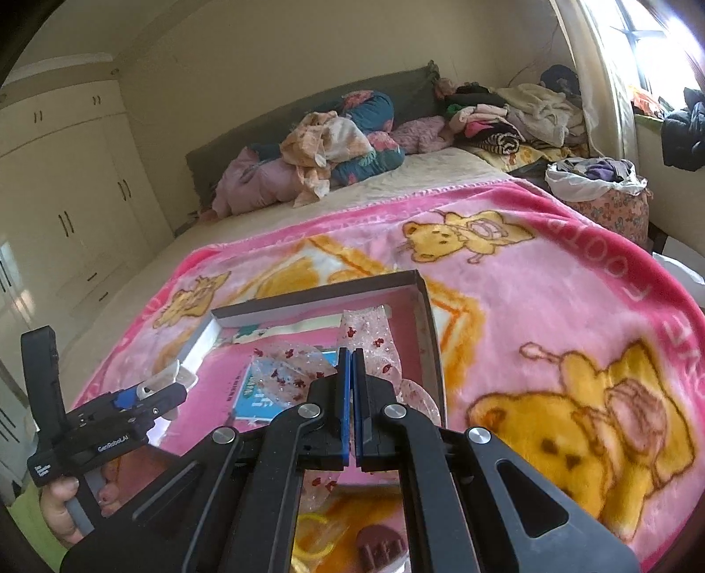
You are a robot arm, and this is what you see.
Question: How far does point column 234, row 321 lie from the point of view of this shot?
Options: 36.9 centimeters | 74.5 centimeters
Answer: 36.9 centimeters

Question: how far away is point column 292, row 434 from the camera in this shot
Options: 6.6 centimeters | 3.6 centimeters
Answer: 6.6 centimeters

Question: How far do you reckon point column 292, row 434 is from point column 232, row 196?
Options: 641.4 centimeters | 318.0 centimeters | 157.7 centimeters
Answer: 157.7 centimeters

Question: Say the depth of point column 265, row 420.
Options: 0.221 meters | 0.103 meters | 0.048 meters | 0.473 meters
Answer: 0.221 meters

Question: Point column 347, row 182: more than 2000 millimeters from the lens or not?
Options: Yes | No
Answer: No

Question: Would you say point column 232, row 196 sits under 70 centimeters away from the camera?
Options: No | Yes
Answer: No

